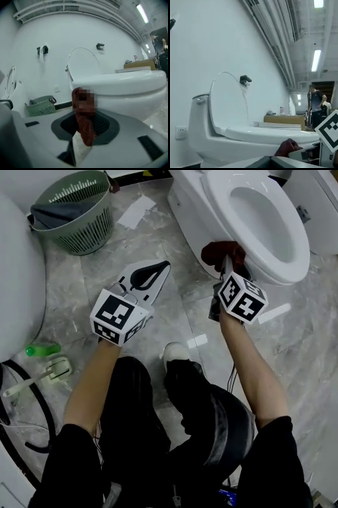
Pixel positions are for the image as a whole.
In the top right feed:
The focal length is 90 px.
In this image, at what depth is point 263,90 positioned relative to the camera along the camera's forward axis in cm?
205.4

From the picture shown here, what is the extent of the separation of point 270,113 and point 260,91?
1.793ft

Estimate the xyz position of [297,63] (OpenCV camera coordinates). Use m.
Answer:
(1.701, -0.893, 3.625)

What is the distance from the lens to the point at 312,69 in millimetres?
3280

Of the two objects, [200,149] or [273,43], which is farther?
[273,43]

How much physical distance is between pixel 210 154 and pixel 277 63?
3.480 meters

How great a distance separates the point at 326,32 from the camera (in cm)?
200.1

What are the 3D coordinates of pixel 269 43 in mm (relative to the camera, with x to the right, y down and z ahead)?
(390, -1127, 2572)

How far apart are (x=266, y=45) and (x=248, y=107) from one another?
194.0 cm

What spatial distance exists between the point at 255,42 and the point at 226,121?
5.917 ft

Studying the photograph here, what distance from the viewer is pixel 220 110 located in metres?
0.505

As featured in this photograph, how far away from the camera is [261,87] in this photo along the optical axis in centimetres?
195.3

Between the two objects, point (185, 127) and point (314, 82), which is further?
point (314, 82)

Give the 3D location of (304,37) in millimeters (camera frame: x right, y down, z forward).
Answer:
(1398, -1439, 2508)

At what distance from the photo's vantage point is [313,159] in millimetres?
132

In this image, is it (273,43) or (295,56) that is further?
(295,56)

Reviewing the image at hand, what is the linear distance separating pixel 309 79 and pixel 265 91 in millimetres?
3418

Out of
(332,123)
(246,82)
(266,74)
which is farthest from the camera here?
(266,74)

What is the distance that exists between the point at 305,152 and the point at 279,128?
1.003 m

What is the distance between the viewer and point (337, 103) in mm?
3452

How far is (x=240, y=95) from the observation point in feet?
2.476

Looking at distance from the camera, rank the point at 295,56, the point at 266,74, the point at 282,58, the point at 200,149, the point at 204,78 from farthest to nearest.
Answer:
the point at 295,56 → the point at 282,58 → the point at 266,74 → the point at 204,78 → the point at 200,149

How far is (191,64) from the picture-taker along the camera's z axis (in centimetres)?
77.2
